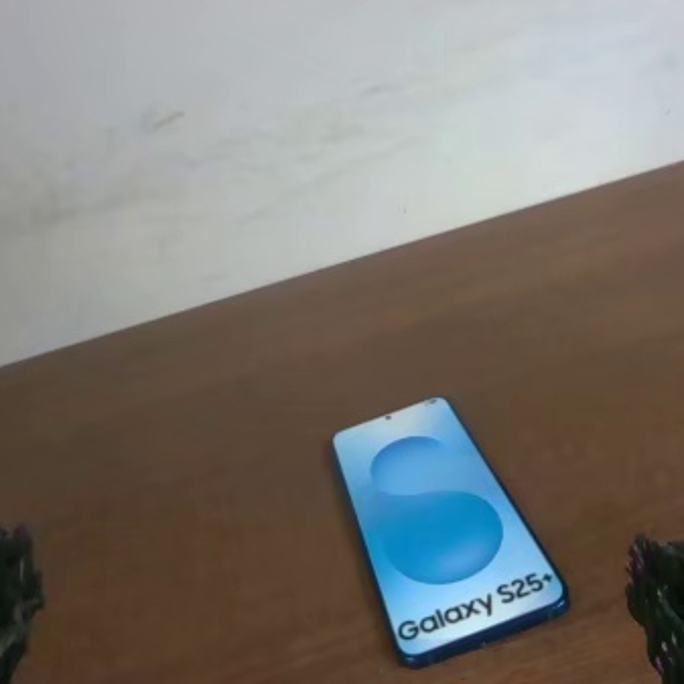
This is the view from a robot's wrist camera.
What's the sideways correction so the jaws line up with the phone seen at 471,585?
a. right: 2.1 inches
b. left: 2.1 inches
a.
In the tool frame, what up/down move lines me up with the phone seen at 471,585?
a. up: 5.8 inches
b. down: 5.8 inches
b.
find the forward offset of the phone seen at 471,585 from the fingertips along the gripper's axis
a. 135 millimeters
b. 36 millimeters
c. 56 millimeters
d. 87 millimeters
a.
